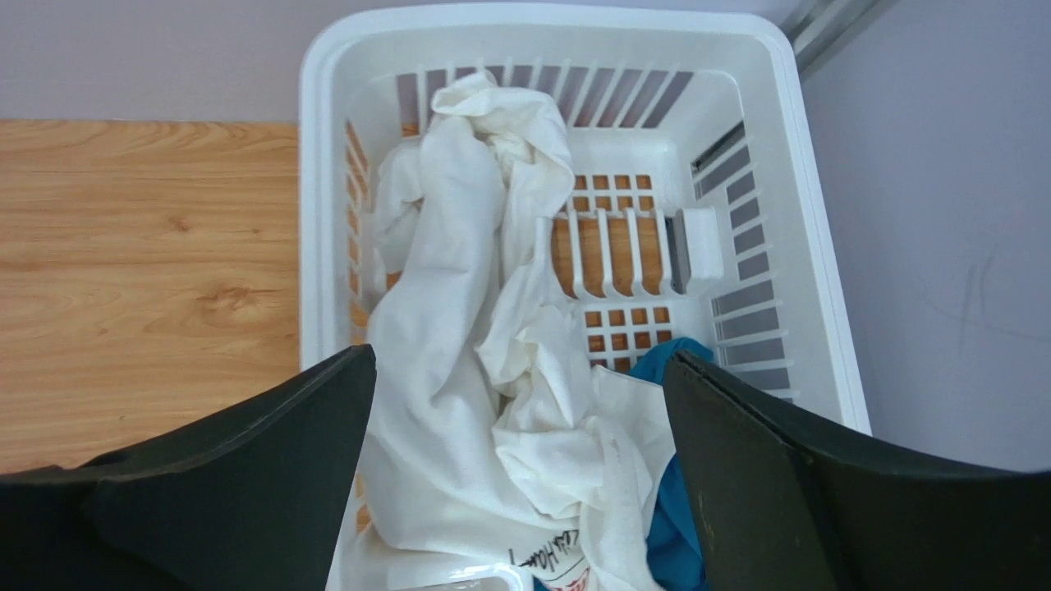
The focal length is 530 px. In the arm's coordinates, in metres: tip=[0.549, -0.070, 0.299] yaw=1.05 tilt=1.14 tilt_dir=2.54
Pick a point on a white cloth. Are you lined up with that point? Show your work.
White cloth: pixel (520, 485)
Spot straight below the gripper: (470, 395)
Gap right in the picture ≈ 0.029 m
Gap up in the picture ≈ -0.051 m
Picture right, in the arm's axes = (cos(yaw), sin(yaw)) = (cos(1.05), sin(1.05)) = (0.498, 0.867)
Picture up, in the arm's axes = (-sin(yaw), cos(yaw)) = (-0.867, 0.498)
Move = gap right × picture right + gap up × picture up = 0.029 × (0.498, 0.867) + (-0.051) × (-0.867, 0.498) = (0.059, 0.000) m
Target = tip + move = (0.549, -0.070) + (0.059, 0.000) = (0.608, -0.070) m
Distance to move = √(0.059² + 0.000²) = 0.059 m
Lined up (within 0.02 m)? 0.059 ≥ 0.02, so no
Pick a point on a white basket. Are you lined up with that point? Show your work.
White basket: pixel (673, 83)
Spot straight below the gripper: (470, 395)
Gap right in the picture ≈ 0.148 m
Gap up in the picture ≈ 0.230 m
Picture right, in the arm's axes = (cos(yaw), sin(yaw)) = (cos(1.05), sin(1.05)) = (0.498, 0.867)
Picture up, in the arm's axes = (-sin(yaw), cos(yaw)) = (-0.867, 0.498)
Move = gap right × picture right + gap up × picture up = 0.148 × (0.498, 0.867) + 0.230 × (-0.867, 0.498) = (-0.126, 0.243) m
Target = tip + move = (0.549, -0.070) + (-0.126, 0.243) = (0.423, 0.173) m
Distance to move = √((-0.126)² + 0.243²) = 0.274 m
Lined up (within 0.02 m)? 0.274 ≥ 0.02, so no
